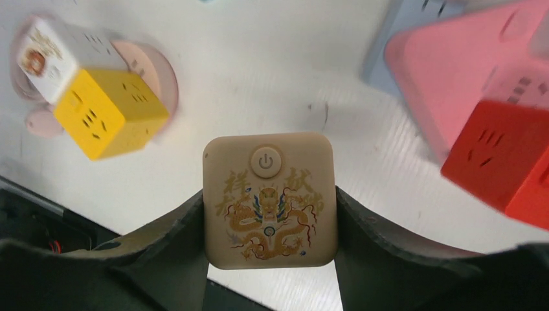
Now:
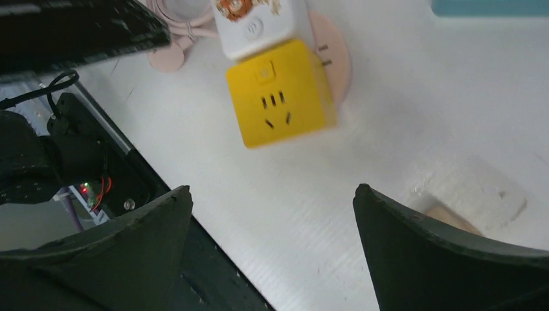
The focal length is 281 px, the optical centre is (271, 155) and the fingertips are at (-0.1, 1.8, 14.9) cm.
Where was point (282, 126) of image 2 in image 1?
[103, 134]
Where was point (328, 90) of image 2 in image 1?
[149, 91]
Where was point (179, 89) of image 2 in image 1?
[71, 145]
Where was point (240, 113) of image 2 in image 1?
[76, 138]
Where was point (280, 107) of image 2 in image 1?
[96, 121]
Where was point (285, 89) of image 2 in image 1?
[91, 106]
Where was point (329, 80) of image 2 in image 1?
[147, 84]
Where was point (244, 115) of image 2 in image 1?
[79, 138]
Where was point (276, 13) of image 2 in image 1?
[60, 58]
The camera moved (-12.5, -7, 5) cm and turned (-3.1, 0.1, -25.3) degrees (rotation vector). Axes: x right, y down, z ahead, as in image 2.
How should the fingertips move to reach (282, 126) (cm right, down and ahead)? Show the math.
In image 1: (103, 134)
Lens distortion: small
Without the rotation = (103, 134) rotated by (3.1, -0.1, 25.3) degrees = (129, 48)
Disparity in x = 129 - 282 = -153 px
Pixels from centre = 129 - 271 = -142 px
Depth = (focal length × move right - pixels from centre × move ahead) / disparity = (281 × (-12.5) - (-142) × 5) / (-153) = (-3512.5 - (-710)) / (-153) = -2802.5 / (-153) = 18.3 cm
Right of the camera = (x - centre x) × depth / focal length = (282 - 271) × 18.3 / 281 = 0.7 cm
Down from the camera = (y - centre y) × depth / focal length = (126 - 155) × 18.3 / 281 = -1.9 cm
Offset = (right, down, depth) - fingertips = (0.7, -1.9, 18.3) - (-0.1, 1.8, 14.9) = (0.8, -3.7, 3.4) cm
Between the fingers? no
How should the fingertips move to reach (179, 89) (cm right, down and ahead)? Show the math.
In image 1: (71, 145)
Lens distortion: small
Without the rotation = (71, 145) rotated by (3.1, -0.1, 25.3) degrees = (95, 44)
Disparity in x = 95 - 179 = -84 px
Pixels from centre = 95 - 271 = -176 px
Depth = (focal length × move right - pixels from centre × move ahead) / disparity = (281 × (-12.5) - (-176) × 5) / (-84) = (-3512.5 - (-880)) / (-84) = -2632.5 / (-84) = 31.3 cm
Right of the camera ≈ -10.3 cm
Down from the camera ≈ -7.2 cm
Offset = (right, down, depth) - fingertips = (-10.3, -7.2, 31.3) - (-0.1, 1.8, 14.9) = (-10.2, -9.0, 16.4) cm
Between the fingers? no
